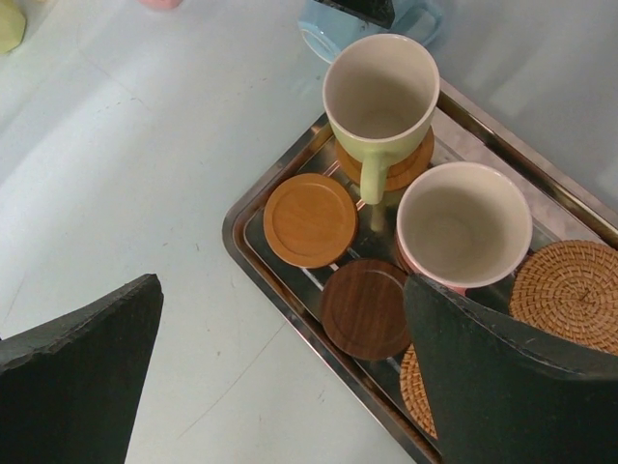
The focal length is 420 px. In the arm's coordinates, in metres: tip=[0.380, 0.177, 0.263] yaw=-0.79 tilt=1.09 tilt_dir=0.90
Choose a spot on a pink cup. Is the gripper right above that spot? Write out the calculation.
Pink cup: at (463, 225)
Where the gripper would land: (345, 300)
Gap right in the image ≈ 0.103 m
Gap up in the image ≈ 0.061 m
Image right, in the arm's axes = (cos(yaw), sin(yaw)) = (cos(-0.79), sin(-0.79)) = (0.704, -0.710)
Image up, in the arm's axes = (-sin(yaw), cos(yaw)) = (0.710, 0.704)
Move = gap right × image right + gap up × image up = 0.103 × (0.704, -0.710) + 0.061 × (0.710, 0.704) = (0.116, -0.030) m
Target = tip + move = (0.380, 0.177) + (0.116, -0.030) = (0.496, 0.147) m
Length of the move = √(0.116² + (-0.030)²) = 0.120 m
Lined up (within 0.02 m)? 0.120 ≥ 0.02, so no
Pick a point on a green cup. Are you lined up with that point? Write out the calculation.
Green cup: at (381, 97)
Where the gripper would land: (345, 300)
Gap right in the image ≈ 0.041 m
Gap up in the image ≈ 0.162 m
Image right, in the arm's axes = (cos(yaw), sin(yaw)) = (cos(-0.79), sin(-0.79)) = (0.704, -0.710)
Image up, in the arm's axes = (-sin(yaw), cos(yaw)) = (0.710, 0.704)
Move = gap right × image right + gap up × image up = 0.041 × (0.704, -0.710) + 0.162 × (0.710, 0.704) = (0.144, 0.085) m
Target = tip + move = (0.380, 0.177) + (0.144, 0.085) = (0.524, 0.262) m
Length of the move = √(0.144² + 0.085²) = 0.167 m
Lined up (within 0.02 m)? 0.167 ≥ 0.02, so no
